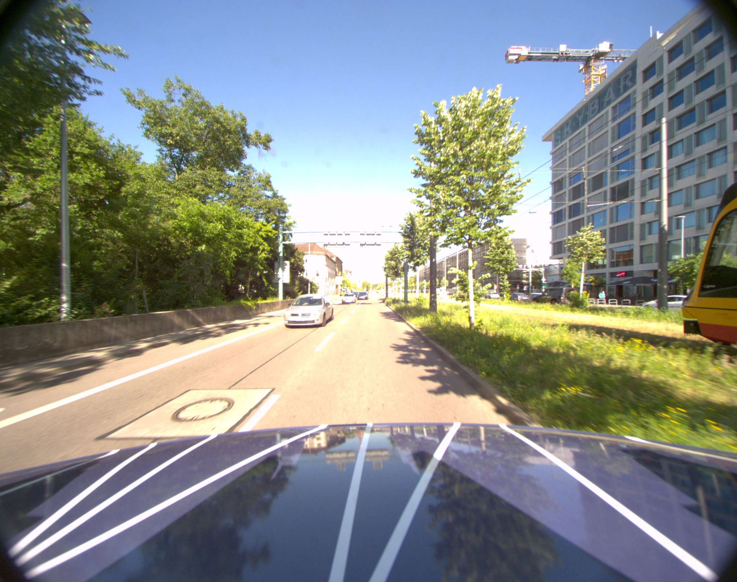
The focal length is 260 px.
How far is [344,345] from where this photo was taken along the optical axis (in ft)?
26.2

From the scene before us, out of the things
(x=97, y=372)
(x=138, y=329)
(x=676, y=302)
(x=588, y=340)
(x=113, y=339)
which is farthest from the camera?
(x=138, y=329)

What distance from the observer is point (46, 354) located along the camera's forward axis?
19.5ft

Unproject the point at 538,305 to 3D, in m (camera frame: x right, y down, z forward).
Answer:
(13.53, 0.91, 20.71)

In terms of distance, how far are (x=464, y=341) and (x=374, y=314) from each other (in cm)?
1216

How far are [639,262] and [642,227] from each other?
14.6 feet

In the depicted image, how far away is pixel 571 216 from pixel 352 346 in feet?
191

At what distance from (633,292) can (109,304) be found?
54.4m

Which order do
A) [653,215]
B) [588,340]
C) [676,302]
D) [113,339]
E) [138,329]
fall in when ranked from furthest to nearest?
[653,215] → [138,329] → [113,339] → [588,340] → [676,302]

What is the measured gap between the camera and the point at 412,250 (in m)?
17.6

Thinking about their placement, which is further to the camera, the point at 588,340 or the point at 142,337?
the point at 142,337

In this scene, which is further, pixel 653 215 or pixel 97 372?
pixel 653 215

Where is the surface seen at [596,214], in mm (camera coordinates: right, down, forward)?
(37532, -13219, 42924)

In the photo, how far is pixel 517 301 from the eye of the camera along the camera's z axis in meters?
23.9

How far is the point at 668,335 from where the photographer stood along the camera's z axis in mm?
5488

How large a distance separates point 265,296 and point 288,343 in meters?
16.1

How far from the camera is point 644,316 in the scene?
6.06m

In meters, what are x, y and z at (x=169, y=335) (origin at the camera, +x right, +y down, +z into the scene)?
(-7.37, 1.52, 9.50)

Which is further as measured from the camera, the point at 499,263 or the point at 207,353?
the point at 499,263

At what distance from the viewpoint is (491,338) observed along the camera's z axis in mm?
8177

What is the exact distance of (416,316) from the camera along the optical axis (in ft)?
42.8

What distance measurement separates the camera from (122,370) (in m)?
5.95

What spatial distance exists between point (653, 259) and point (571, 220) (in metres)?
53.5
